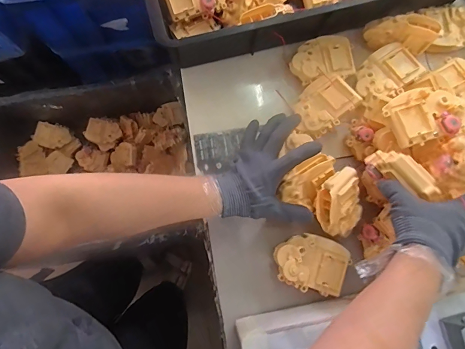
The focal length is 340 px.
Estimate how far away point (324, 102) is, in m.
0.485
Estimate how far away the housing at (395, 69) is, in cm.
50.6
